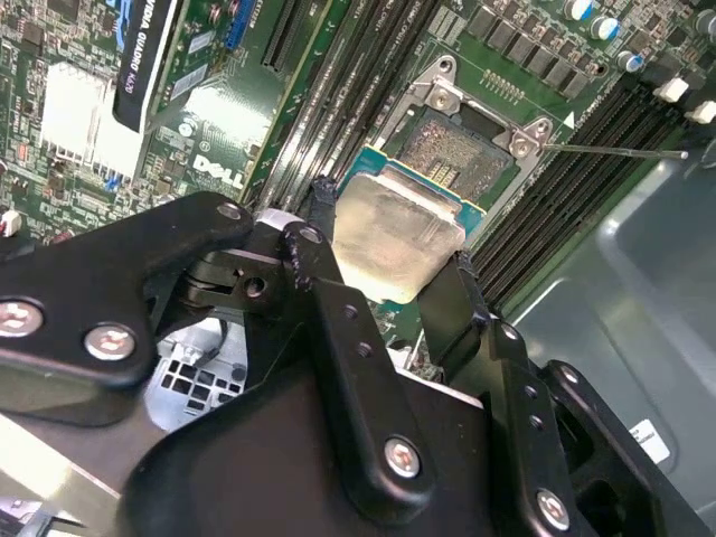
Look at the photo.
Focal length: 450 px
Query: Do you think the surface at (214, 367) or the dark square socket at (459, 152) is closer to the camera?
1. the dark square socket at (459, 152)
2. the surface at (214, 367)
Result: 1
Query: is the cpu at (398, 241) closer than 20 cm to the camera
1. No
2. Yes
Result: 2
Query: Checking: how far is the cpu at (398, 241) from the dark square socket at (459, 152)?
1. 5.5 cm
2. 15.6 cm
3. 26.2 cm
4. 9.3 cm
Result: 4
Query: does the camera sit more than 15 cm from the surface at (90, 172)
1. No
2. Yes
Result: 2
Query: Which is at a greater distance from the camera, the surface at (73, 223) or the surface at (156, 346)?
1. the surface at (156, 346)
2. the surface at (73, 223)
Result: 2
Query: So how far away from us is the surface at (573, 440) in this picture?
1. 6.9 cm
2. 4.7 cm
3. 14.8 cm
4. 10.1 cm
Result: 4
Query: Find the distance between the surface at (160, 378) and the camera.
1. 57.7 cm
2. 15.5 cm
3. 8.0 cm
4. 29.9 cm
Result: 4
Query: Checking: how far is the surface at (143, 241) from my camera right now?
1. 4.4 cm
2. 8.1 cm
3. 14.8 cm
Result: 2
